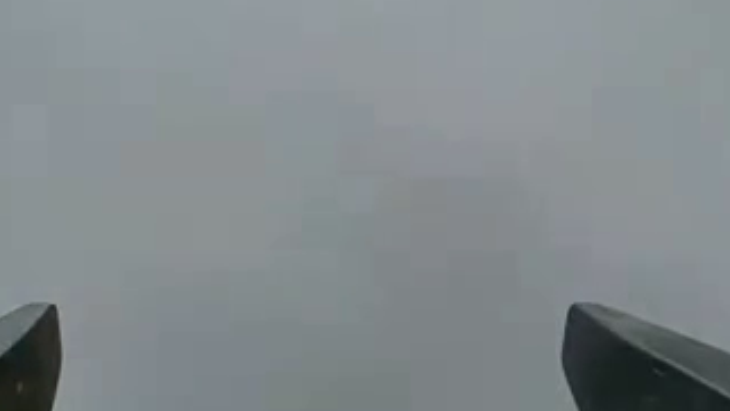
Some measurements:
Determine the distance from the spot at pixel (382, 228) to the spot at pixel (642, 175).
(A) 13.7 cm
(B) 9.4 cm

(B)

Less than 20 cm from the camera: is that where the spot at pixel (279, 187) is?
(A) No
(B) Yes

(A)

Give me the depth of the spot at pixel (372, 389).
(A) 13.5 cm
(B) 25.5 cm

(B)

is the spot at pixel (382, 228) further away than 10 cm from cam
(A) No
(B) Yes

(B)

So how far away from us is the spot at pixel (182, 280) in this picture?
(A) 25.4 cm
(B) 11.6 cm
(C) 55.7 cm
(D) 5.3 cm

(A)

